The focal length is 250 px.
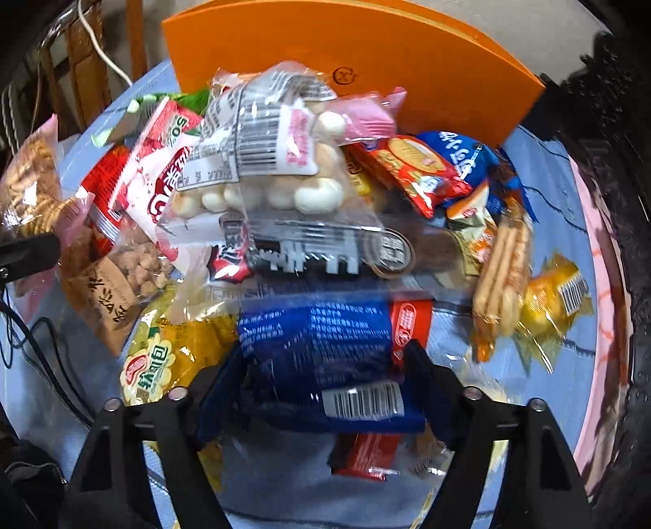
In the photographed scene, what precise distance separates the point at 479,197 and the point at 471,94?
0.305ft

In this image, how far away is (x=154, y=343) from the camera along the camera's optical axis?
97mm

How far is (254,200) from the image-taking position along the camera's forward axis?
0.234 ft

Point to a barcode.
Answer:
[365,401]

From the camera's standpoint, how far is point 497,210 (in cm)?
15.1

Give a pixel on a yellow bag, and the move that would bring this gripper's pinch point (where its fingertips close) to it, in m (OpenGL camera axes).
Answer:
(163, 358), offset (-0.077, -0.002, 0.035)

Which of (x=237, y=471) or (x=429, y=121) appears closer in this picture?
(x=237, y=471)

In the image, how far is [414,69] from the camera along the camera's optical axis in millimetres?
133

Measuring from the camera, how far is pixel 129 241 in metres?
0.126

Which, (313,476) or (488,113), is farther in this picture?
(488,113)

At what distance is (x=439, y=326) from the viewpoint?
147 mm

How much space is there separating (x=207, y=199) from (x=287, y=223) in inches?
1.17

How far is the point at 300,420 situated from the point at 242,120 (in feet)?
0.369

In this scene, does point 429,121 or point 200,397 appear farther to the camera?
point 429,121

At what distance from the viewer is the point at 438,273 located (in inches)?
4.88

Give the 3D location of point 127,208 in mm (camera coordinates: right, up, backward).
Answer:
(-132, 45, -123)

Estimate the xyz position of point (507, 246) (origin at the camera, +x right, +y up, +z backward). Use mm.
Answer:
(112, 19, -124)

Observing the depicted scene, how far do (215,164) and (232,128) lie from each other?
0.013 meters

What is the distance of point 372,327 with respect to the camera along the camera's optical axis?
0.350 feet
